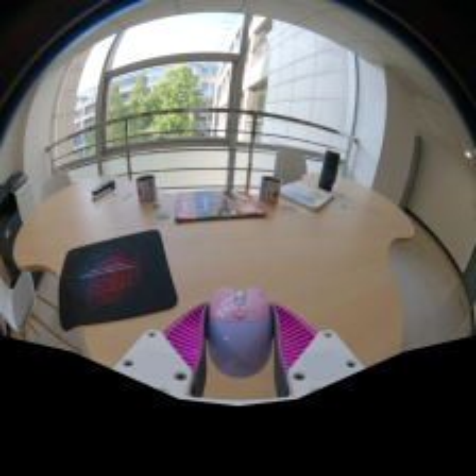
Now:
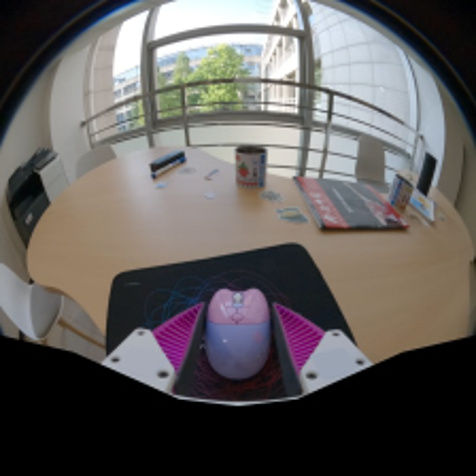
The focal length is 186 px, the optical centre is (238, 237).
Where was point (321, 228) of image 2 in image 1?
[176, 221]
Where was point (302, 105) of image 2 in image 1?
[229, 128]
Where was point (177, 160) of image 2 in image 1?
[109, 187]
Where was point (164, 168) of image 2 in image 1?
[101, 194]
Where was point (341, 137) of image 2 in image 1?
[264, 153]
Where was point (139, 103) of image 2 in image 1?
[92, 133]
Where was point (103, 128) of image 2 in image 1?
[62, 155]
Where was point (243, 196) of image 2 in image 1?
[139, 208]
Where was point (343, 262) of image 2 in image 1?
[181, 237]
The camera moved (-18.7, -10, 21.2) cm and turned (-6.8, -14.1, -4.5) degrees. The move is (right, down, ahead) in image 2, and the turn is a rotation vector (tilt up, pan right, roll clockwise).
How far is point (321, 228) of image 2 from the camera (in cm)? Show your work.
Match in image 1: (176, 221)
Lens distortion: too large to triangulate
Depth by eye ≈ 31.1 cm
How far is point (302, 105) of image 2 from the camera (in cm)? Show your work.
Match in image 1: (229, 128)
Lens distortion: too large to triangulate
Depth by eye ≈ 127.8 cm
